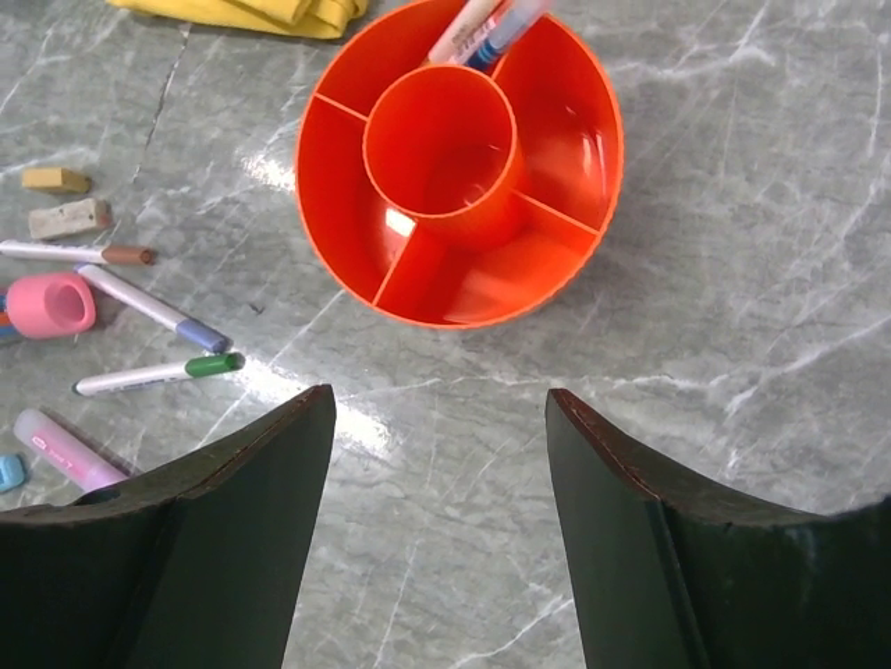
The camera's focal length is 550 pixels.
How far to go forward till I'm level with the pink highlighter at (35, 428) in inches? Around 4.2 in.
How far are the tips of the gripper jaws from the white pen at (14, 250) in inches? Around 15.6 in.
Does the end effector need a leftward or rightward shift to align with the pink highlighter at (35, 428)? Left.
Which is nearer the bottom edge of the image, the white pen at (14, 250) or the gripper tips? The gripper tips.
